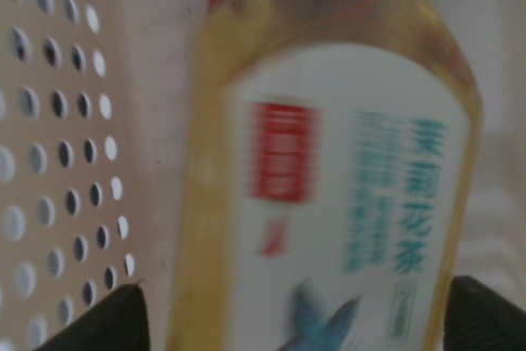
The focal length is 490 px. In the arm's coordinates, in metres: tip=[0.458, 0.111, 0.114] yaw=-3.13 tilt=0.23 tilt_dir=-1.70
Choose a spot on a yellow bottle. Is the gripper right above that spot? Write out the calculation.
Yellow bottle: pixel (327, 205)
Where the gripper would land: (294, 317)
Error right in the picture ~ 0.009 m
Error up in the picture ~ 0.028 m
Picture right, in the arm's axes = (cos(yaw), sin(yaw)) = (cos(-3.13), sin(-3.13)) = (-1.000, -0.012)
Picture up, in the arm's axes = (-sin(yaw), cos(yaw)) = (0.012, -1.000)
Move = error right * picture right + error up * picture up = 0.009 * (-1.000, -0.012) + 0.028 * (0.012, -1.000) = (-0.009, -0.028) m
New position = tip + move = (0.458, 0.111) + (-0.009, -0.028) = (0.449, 0.083) m
Length of the move = sqrt((-0.009)**2 + (-0.028)**2) = 0.029 m
Lined up (within 0.02 m)? 0.029 >= 0.02, so no
